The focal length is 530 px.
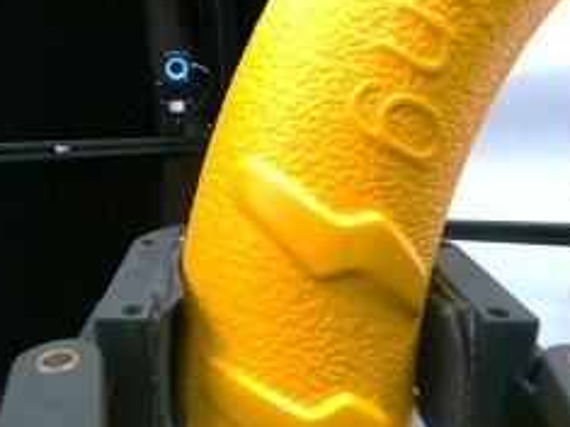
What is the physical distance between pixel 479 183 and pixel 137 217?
1.022 m

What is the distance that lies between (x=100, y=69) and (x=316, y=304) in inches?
49.00

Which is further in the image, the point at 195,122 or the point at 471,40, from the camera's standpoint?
the point at 195,122

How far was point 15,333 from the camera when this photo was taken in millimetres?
1065

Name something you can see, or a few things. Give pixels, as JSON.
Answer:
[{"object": "ring", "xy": [316, 268]}]

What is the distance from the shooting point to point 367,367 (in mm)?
74

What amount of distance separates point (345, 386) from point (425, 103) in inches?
1.59

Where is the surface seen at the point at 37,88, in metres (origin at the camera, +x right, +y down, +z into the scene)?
(-0.514, -0.260, 1.070)

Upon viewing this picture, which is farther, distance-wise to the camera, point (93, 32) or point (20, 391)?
point (93, 32)

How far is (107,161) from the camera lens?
1.218 metres

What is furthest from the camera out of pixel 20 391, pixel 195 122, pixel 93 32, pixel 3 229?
pixel 195 122

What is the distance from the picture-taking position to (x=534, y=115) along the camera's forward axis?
5.032 ft

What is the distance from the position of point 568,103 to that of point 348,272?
5.325 ft

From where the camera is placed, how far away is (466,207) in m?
1.682

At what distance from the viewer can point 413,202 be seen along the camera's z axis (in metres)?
0.075

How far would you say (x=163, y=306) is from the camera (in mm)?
74

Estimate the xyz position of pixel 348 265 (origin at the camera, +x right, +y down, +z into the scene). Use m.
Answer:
(0.008, 0.007, 0.072)

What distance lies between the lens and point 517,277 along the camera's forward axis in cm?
156.4
